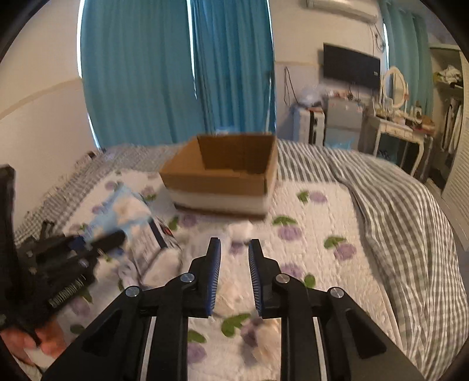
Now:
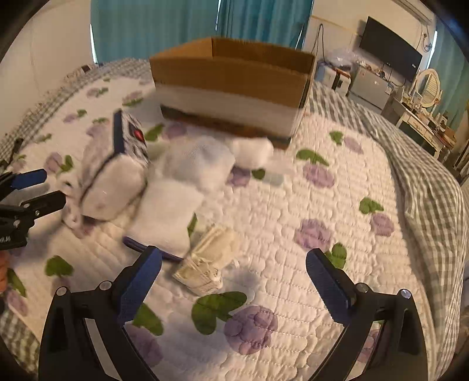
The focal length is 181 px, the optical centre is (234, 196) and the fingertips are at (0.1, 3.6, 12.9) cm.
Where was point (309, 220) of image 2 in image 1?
[285, 265]
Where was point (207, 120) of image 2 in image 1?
[208, 211]
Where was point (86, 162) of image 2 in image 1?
[137, 251]
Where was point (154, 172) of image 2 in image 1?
[185, 255]
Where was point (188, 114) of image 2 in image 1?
[194, 209]
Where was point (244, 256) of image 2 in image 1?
[245, 293]
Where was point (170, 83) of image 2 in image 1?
[178, 190]
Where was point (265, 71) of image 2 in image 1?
[238, 180]
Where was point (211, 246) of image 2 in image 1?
[226, 291]
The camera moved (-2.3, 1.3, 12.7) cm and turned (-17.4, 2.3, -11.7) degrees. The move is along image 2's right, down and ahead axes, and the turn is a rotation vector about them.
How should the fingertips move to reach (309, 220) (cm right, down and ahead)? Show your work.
Same point in image 1: (285, 265)
Lens distortion: small
Without the rotation = (285, 265) rotated by (17.4, -2.3, 11.7) degrees = (265, 214)
Shift in x = 265 - 309 = -44 px
Pixels from centre = 265 - 234 = 31 px
Depth = (focal length * move right - pixels from centre * move ahead) / shift = (181 * (-2.3) - 31 * 12.7) / (-44) = (-416.3 - 393.7) / (-44) = -810 / (-44) = 18.4 cm
Right of the camera: about 8.1 cm
Down from the camera: about 2.6 cm
Offset = (right, down, depth) - fingertips = (8.1, 2.6, 18.4) - (0.1, 3.6, 12.9) = (8.0, -1.0, 5.5) cm
Would the fingertips close on that exact spot? no
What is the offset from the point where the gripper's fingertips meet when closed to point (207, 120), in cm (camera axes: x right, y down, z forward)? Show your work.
Same point in image 1: (208, 211)
Lens distortion: too large to triangulate
Estimated depth: about 24.0 cm
Right of the camera: about -3.8 cm
Down from the camera: about -10.9 cm
Offset = (right, down, depth) - fingertips = (-3.8, -10.9, 24.0) - (0.1, 3.6, 12.9) = (-3.9, -14.5, 11.1) cm
Would the fingertips close on that exact spot? no
